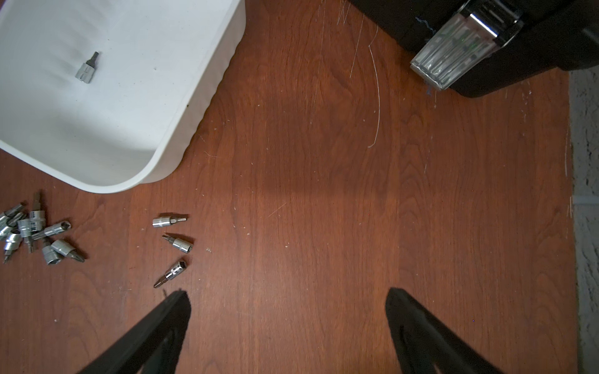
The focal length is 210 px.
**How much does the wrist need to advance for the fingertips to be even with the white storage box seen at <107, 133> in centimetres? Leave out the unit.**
16.3

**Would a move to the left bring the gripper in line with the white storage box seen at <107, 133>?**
yes

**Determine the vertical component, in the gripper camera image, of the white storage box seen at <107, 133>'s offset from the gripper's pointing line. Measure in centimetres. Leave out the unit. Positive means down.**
-3.2

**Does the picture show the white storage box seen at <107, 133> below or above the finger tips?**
above

